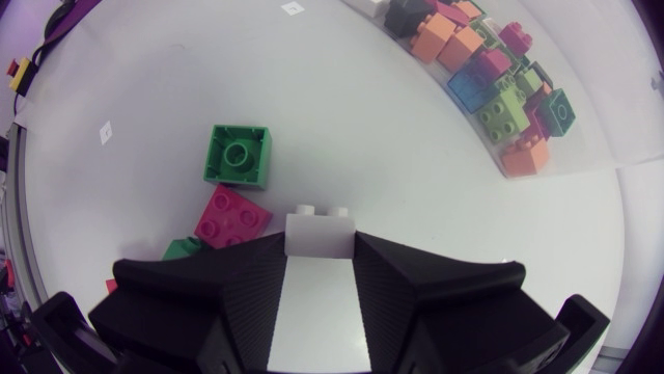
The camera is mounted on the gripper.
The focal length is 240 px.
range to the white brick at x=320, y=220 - 10.0 cm
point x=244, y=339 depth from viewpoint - 4.6 cm
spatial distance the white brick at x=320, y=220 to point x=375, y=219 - 5.0 cm
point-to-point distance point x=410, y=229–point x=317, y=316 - 7.8 cm
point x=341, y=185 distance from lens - 14.0 cm
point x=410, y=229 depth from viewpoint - 13.7 cm
